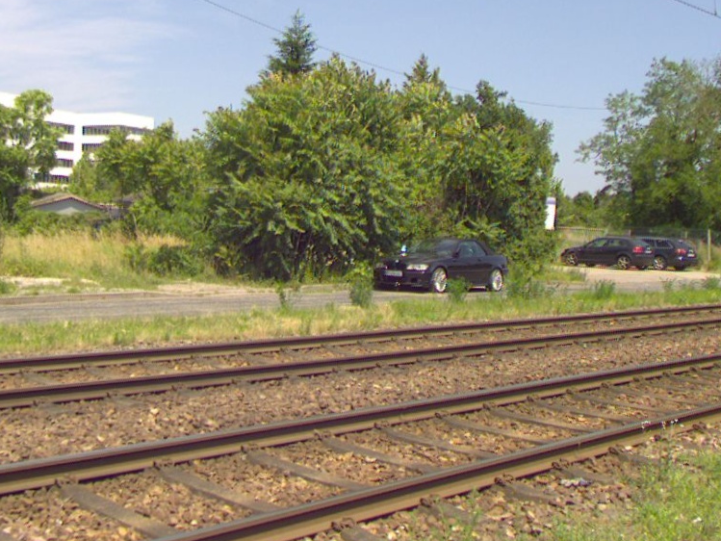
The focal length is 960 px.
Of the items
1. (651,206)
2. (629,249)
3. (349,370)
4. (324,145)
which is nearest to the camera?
(349,370)

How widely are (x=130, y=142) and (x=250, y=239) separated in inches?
768

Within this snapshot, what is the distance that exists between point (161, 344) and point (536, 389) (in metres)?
3.85

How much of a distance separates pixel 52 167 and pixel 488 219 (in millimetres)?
33856

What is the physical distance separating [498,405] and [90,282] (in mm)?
12855

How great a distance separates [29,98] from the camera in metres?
53.2

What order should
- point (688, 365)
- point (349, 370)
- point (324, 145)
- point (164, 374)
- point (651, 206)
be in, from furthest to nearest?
point (651, 206) > point (324, 145) > point (688, 365) > point (349, 370) > point (164, 374)

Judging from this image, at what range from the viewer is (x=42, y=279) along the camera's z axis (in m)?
19.7

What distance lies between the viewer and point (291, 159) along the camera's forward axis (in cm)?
2280

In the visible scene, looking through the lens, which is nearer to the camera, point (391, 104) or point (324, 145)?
point (324, 145)

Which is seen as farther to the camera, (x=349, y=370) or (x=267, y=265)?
(x=267, y=265)

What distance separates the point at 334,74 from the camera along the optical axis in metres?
26.1

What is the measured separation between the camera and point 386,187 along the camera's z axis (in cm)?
2466

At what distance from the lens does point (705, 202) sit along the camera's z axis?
72941 millimetres

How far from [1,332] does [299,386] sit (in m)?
3.88

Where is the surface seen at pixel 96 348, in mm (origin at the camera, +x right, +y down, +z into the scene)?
(-2936, 839, 10337)

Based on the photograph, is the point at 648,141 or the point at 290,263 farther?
the point at 648,141

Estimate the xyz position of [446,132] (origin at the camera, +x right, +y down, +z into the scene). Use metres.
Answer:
(2.62, -4.24, 31.00)

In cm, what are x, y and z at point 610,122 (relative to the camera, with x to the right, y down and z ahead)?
(1916, -1116, 7817)

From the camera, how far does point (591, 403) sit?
30.3 feet

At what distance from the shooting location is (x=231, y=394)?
8.01 m

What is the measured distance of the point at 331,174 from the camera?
2302cm

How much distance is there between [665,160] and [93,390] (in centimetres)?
7262
